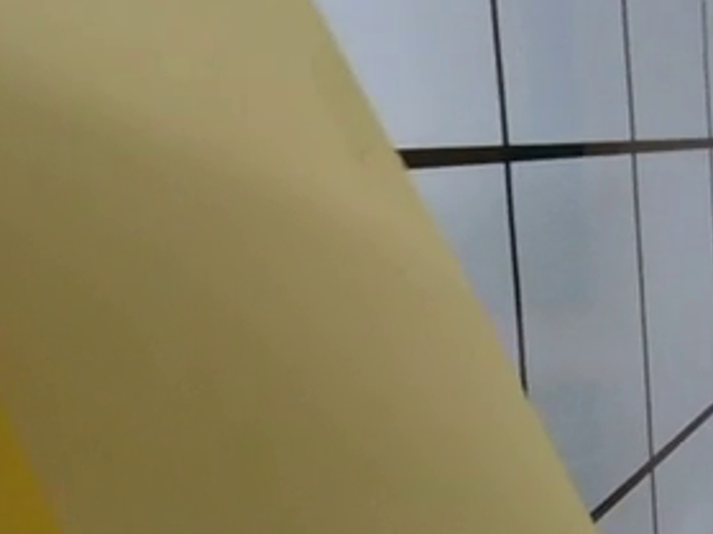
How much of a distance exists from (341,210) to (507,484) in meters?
0.030

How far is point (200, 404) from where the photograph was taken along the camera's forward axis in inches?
3.53

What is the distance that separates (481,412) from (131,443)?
32 millimetres

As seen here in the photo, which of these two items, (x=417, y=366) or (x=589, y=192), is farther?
(x=589, y=192)

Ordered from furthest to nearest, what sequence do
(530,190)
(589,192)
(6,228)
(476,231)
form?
(589,192) → (530,190) → (476,231) → (6,228)

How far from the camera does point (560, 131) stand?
0.276 meters

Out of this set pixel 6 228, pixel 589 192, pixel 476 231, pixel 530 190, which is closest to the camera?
pixel 6 228

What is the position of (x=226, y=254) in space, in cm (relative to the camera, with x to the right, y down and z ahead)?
(-1.2, -0.1, 8.9)

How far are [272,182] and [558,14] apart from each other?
0.206 metres

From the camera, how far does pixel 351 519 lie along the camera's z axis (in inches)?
3.66

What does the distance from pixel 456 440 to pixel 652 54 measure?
0.284 metres

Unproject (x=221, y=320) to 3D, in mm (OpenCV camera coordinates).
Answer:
(-12, 5, 90)

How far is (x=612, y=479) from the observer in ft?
0.995

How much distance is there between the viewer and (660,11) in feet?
1.194

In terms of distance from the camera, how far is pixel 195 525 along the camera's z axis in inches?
3.54

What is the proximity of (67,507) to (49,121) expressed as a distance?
3.4 cm

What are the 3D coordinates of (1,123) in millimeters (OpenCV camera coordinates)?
(-30, -12, 85)

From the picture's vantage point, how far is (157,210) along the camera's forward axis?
8.8 cm

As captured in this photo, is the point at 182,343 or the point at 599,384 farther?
the point at 599,384

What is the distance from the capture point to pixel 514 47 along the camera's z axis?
25.3 cm

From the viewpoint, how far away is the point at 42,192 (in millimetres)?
86

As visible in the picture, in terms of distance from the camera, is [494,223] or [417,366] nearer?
[417,366]
